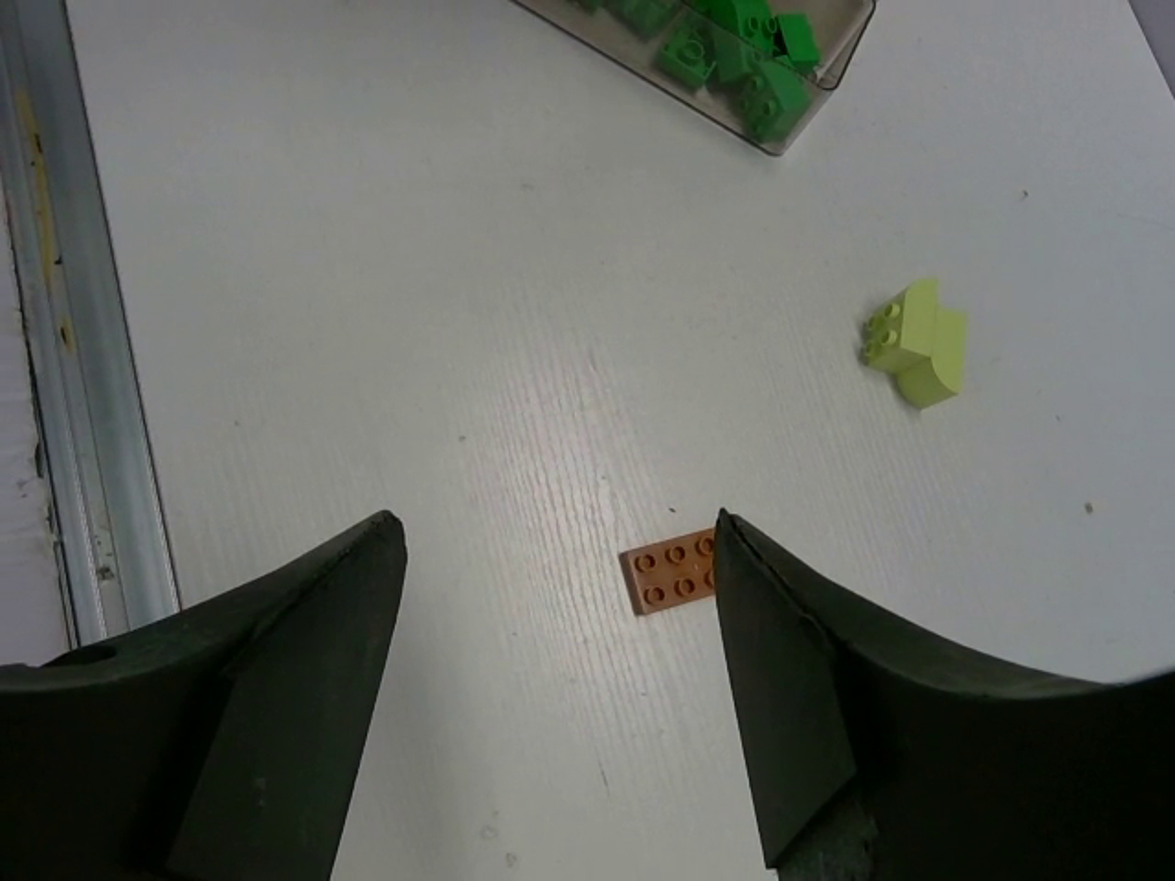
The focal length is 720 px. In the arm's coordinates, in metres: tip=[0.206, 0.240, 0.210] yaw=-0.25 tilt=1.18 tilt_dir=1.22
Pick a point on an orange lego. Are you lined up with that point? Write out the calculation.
Orange lego: pixel (667, 573)
Going straight down, the gripper lands at: (474, 599)
Offset right in the image ≈ 0.091 m
Offset up in the image ≈ 0.013 m
Image right, in the arm's axes = (cos(yaw), sin(yaw)) = (cos(-0.25), sin(-0.25)) = (0.969, -0.247)
Image up, in the arm's axes = (-sin(yaw), cos(yaw)) = (0.247, 0.969)
Move = offset right · image right + offset up · image up = 0.091 · (0.969, -0.247) + 0.013 · (0.247, 0.969) = (0.091, -0.010) m
New position = tip + move = (0.206, 0.240) + (0.091, -0.010) = (0.297, 0.230) m
Distance to move = √(0.091² + (-0.010)²) = 0.092 m
Lined up (within 0.02 m)? 0.092 ≥ 0.02, so no
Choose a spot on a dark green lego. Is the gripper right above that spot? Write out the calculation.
Dark green lego: pixel (773, 101)
Going straight down, the gripper lands at: (474, 599)
Offset right in the image ≈ 0.146 m
Offset up in the image ≈ 0.268 m
Image right, in the arm's axes = (cos(yaw), sin(yaw)) = (cos(-0.25), sin(-0.25)) = (0.969, -0.247)
Image up, in the arm's axes = (-sin(yaw), cos(yaw)) = (0.247, 0.969)
Move = offset right · image right + offset up · image up = 0.146 · (0.969, -0.247) + 0.268 · (0.247, 0.969) = (0.208, 0.224) m
New position = tip + move = (0.206, 0.240) + (0.208, 0.224) = (0.414, 0.464) m
Distance to move = √(0.208² + 0.224²) = 0.306 m
Lined up (within 0.02 m)? 0.306 ≥ 0.02, so no
